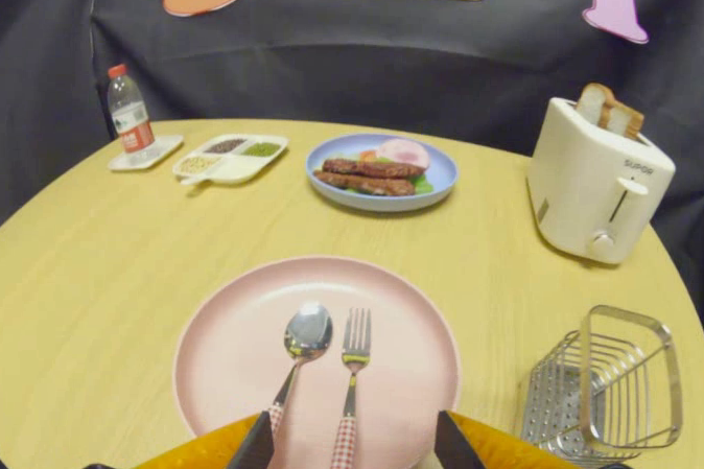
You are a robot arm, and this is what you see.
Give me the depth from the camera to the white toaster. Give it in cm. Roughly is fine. It's roughly 28 cm from the lens.
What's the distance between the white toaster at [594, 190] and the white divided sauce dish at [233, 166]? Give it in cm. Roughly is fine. They're about 46 cm apart.
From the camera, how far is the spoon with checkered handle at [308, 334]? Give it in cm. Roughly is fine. It's about 25 cm away.
